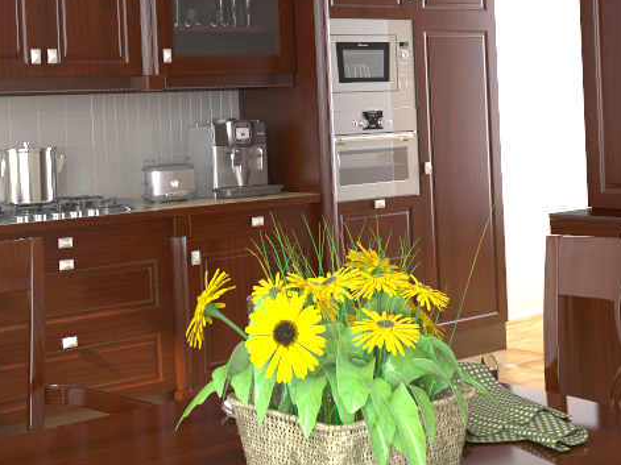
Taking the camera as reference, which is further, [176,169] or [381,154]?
[381,154]

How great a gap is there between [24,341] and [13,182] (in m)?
0.58

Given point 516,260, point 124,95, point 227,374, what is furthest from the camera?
point 516,260

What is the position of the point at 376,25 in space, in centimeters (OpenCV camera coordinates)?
(28, -88, 490)

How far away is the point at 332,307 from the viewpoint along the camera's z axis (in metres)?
1.20

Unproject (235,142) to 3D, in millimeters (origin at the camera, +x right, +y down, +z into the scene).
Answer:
(-305, -366, 4753)

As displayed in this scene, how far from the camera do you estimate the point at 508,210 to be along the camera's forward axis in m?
6.21

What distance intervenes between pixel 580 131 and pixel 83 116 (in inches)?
119

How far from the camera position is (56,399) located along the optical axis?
2.08 meters

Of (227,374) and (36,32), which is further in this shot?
(36,32)

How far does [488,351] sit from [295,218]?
4.18 ft

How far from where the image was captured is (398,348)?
1149 mm

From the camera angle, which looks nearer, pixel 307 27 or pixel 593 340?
pixel 593 340

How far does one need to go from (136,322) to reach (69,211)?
49 cm

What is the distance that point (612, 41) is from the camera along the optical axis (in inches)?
139

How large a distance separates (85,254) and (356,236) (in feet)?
3.99

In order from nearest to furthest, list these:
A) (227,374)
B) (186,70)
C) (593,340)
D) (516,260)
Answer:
(227,374), (593,340), (186,70), (516,260)

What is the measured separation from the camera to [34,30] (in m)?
4.14

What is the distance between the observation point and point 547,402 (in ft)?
4.95

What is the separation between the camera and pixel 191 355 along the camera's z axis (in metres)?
4.46

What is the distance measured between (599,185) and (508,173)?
2.58 meters

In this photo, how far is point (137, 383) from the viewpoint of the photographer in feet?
14.2

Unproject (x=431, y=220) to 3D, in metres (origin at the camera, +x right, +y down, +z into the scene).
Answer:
(0.53, -0.05, 5.13)
